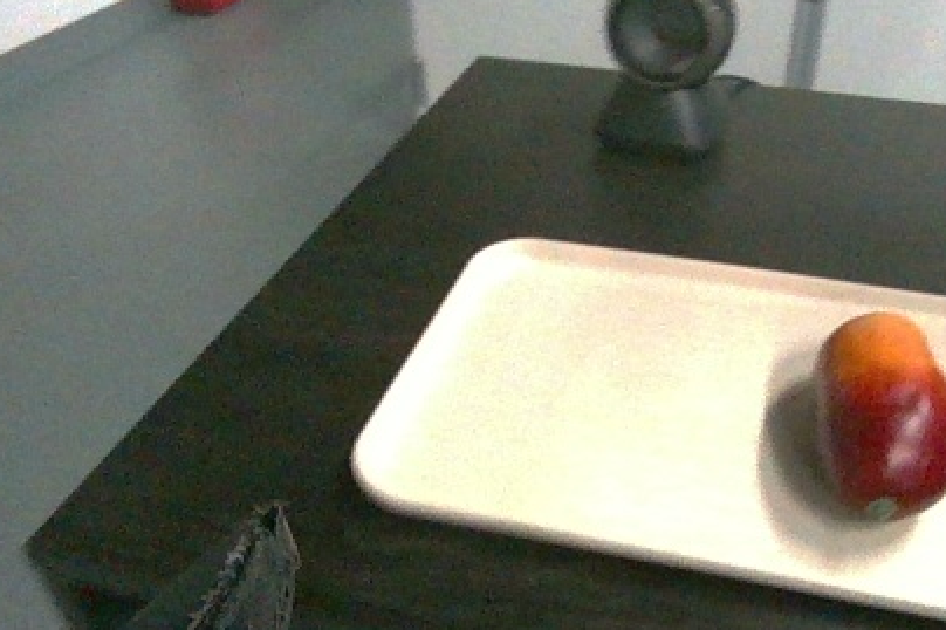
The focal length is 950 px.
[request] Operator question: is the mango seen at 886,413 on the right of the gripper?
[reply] Yes.
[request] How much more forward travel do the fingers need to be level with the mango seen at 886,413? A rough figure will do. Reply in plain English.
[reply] The forward offset of the mango seen at 886,413 from the gripper's fingertips along the gripper's pointing direction is 24 cm.
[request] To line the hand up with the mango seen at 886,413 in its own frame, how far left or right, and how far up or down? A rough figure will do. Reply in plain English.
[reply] Aligning the claw with the mango seen at 886,413 in the gripper's frame takes 11 cm right and 15 cm down.
